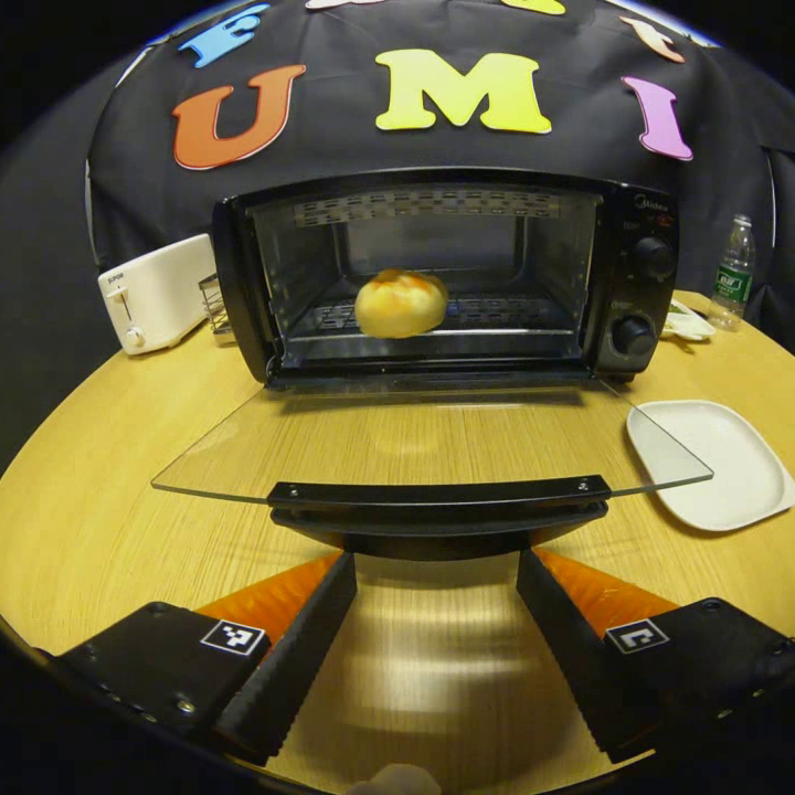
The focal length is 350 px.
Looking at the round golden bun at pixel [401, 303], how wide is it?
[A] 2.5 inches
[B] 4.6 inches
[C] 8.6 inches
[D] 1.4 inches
[A] 2.5 inches
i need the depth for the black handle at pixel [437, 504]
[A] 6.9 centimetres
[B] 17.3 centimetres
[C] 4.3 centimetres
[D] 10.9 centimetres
[D] 10.9 centimetres
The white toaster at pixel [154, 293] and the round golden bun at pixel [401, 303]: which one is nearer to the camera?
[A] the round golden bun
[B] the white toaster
[A] the round golden bun
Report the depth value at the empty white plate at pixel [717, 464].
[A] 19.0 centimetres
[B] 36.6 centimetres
[A] 19.0 centimetres
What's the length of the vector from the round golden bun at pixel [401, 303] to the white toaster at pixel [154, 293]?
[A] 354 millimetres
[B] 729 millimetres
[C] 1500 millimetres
[A] 354 millimetres
